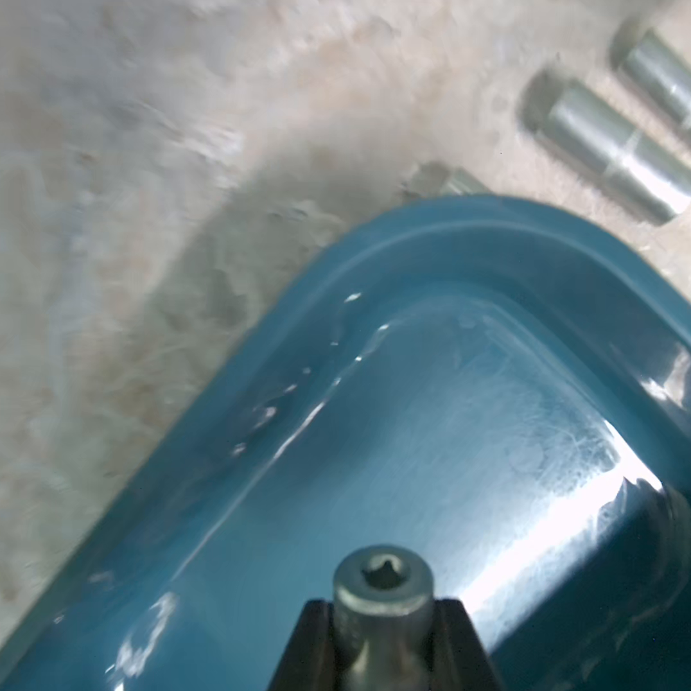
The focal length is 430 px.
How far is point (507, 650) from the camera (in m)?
0.161
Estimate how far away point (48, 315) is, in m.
0.163
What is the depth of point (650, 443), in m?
0.141
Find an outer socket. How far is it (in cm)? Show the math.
Pixel: (572, 120)
Edges: (528, 86), (684, 209)
Apparent span = √((684 − 528)² + (209 − 86)²) = 199 px
Real span ≈ 5.9 cm
Distance = focal length × real span / apparent span = 430 × 5.9 / 199 = 12.7 cm
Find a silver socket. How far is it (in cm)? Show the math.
Pixel: (384, 577)
Edges: (336, 650), (427, 650)
Apparent span = 427 − 336 = 91 px
Real span ≈ 1.6 cm
Distance = focal length × real span / apparent span = 430 × 1.6 / 91 = 7.6 cm
